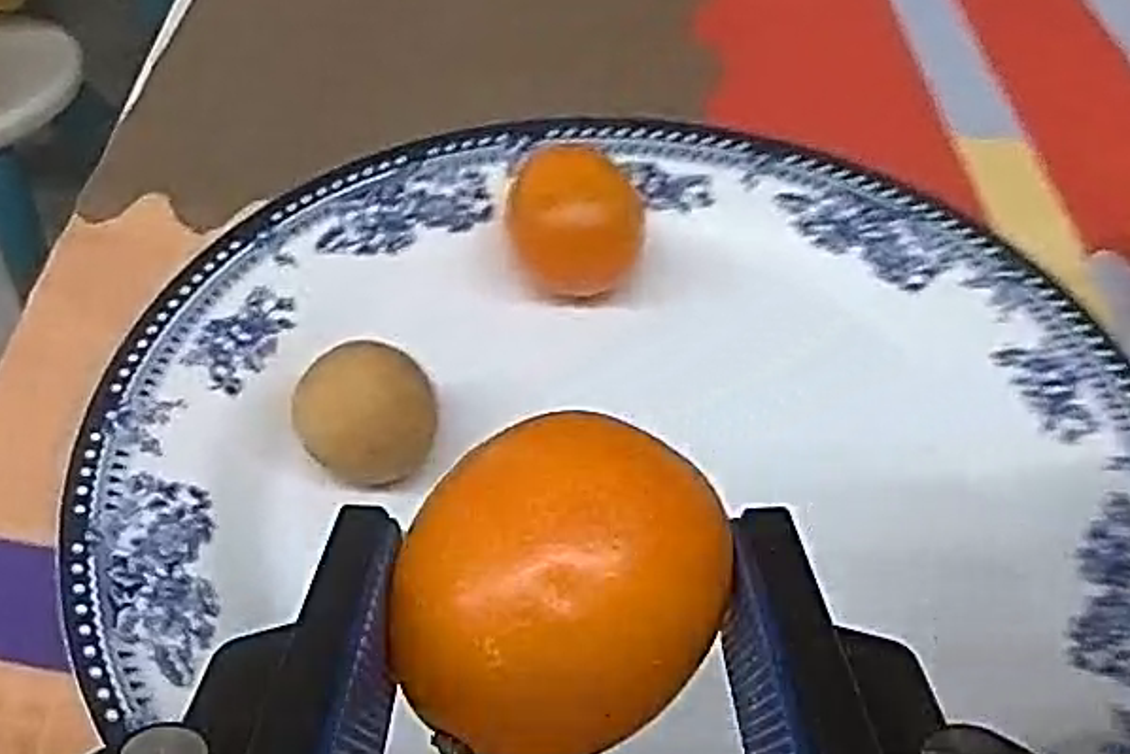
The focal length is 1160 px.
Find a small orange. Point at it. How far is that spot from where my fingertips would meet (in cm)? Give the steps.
Where the fingertips would meet: at (559, 549), depth ≈ 13.1 cm
Small orange: at (579, 218), depth ≈ 25.0 cm
Ahead = object depth - fingertip depth = 25.0 - 13.1 = 11.9 cm
Right of the fingertips ≈ 0.4 cm
Down from the fingertips ≈ -4.1 cm
Total distance = √(ahead² + right² + down²) = √(11.9² + 0.4² + (-4.1)²) = 12.6 cm
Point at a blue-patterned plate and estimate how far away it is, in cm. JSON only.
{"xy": [853, 356], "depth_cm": 25.1}
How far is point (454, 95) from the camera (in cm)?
33.0
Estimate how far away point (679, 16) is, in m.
0.37
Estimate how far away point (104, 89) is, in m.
1.39
